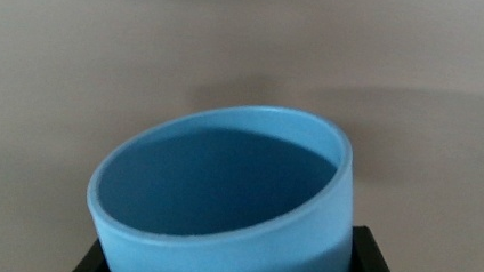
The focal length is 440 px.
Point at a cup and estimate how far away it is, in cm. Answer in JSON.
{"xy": [223, 208], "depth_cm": 17.5}
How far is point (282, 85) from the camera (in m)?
0.213
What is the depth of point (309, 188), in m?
0.161
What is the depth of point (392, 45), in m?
0.195
